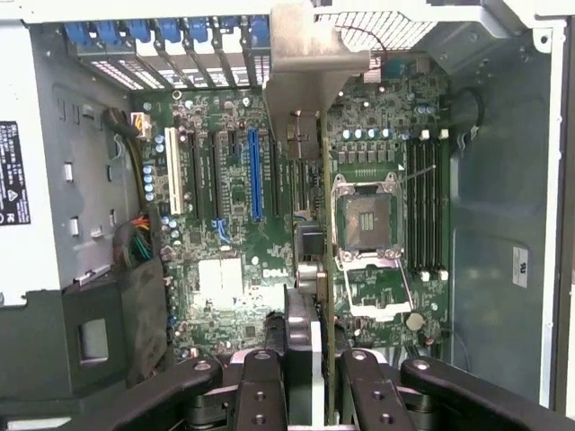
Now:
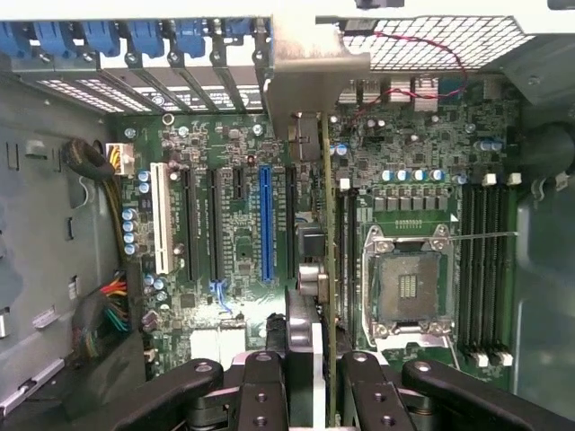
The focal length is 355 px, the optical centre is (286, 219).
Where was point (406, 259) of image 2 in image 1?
[364, 200]
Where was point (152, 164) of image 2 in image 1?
[166, 129]
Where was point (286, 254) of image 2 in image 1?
[270, 198]
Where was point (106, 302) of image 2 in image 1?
[136, 230]
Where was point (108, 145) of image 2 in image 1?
[132, 114]
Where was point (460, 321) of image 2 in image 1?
[408, 247]
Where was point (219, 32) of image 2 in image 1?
[217, 25]
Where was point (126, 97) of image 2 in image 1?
[148, 75]
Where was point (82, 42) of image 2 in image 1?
[124, 34]
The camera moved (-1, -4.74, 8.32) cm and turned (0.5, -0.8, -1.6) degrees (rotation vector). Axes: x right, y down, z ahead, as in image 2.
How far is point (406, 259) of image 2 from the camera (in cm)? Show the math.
Same point in image 1: (364, 200)
Lens distortion: small
Without the rotation = (364, 200) rotated by (-0.5, 0.8, 1.6) degrees = (370, 205)
Parallax in y = 205 − 259 = -54 px
Pixels from centre = 205 − 219 = -14 px
Depth = (focal length × move down − pixels from centre × move ahead) ÷ parallax = (355 × (-4.74) − (-14) × 8.32) ÷ (-54) = (-1682.7 − (-116.48)) ÷ (-54) = -1566.22 ÷ (-54) = 29.0 cm
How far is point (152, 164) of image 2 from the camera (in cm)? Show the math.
Same point in image 1: (166, 129)
Lens distortion: small
Without the rotation = (166, 129) rotated by (-0.5, 0.8, 1.6) degrees = (174, 129)
Parallax in y = 129 − 164 = -35 px
Pixels from centre = 129 − 219 = -90 px
Depth = (focal length × move down − pixels from centre × move ahead) ÷ parallax = (355 × (-4.74) − (-90) × 8.32) ÷ (-35) = (-1682.7 − (-748.8)) ÷ (-35) = -933.9 ÷ (-35) = 26.7 cm
